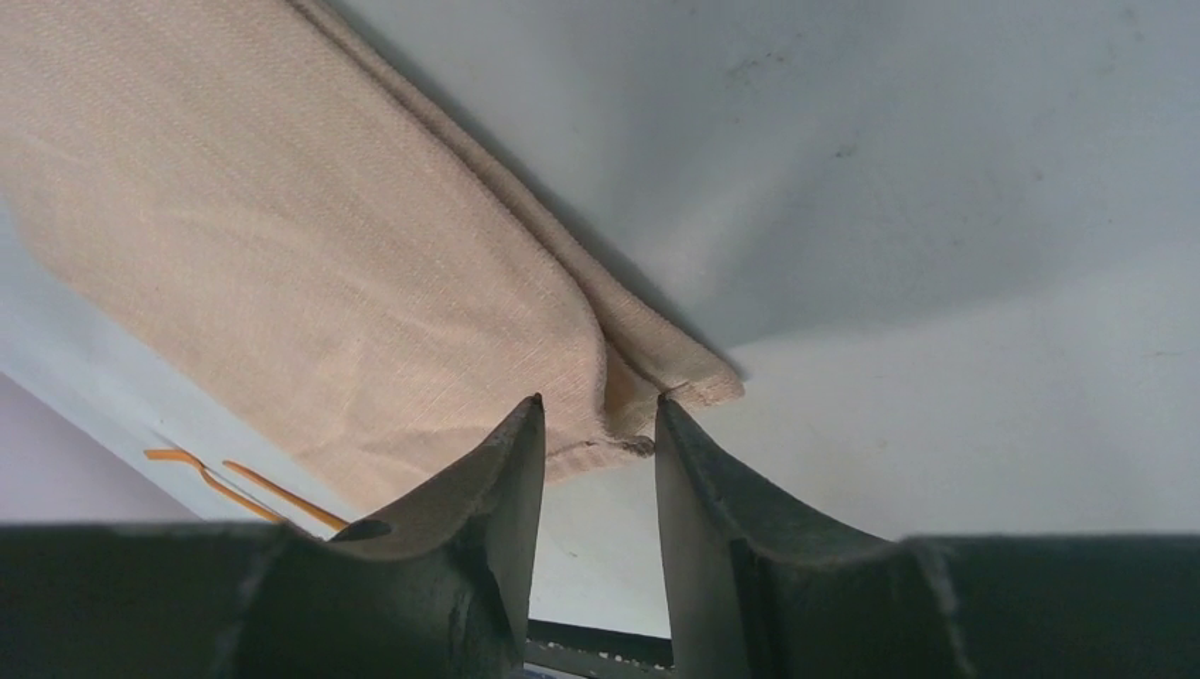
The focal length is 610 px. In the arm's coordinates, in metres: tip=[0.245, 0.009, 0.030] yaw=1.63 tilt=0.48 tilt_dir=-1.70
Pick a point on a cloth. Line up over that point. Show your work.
Cloth: pixel (252, 194)
Spot straight below the gripper: (629, 360)
Error right in the image: about -0.127 m
Error up in the image: about 0.015 m
Image right, in the arm's axes = (cos(yaw), sin(yaw)) = (cos(1.63), sin(1.63)) = (-0.059, 0.998)
Image up, in the arm's axes = (-sin(yaw), cos(yaw)) = (-0.998, -0.059)
Move = error right * image right + error up * image up = -0.127 * (-0.059, 0.998) + 0.015 * (-0.998, -0.059) = (-0.007, -0.128) m
New position = tip + move = (0.245, 0.009) + (-0.007, -0.128) = (0.238, -0.119) m
Length of the move = sqrt((-0.007)^2 + (-0.128)^2) = 0.128 m
Lined up already (within 0.02 m)? 0.128 >= 0.02, so no
